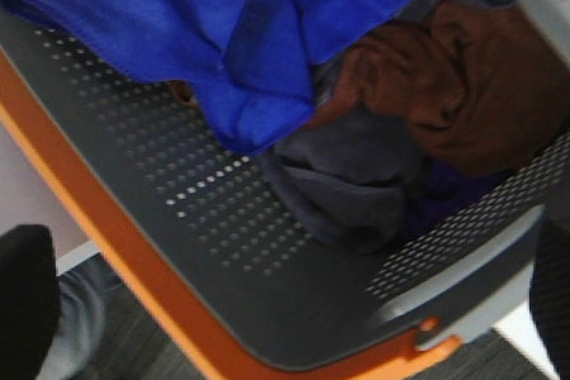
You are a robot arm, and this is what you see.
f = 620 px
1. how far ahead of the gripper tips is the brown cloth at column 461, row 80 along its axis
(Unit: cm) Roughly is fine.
approx. 25 centimeters
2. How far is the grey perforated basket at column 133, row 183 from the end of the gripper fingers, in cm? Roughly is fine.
approx. 28 centimeters
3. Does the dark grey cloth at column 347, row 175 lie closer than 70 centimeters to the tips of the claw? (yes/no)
yes
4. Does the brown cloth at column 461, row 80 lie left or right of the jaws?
right
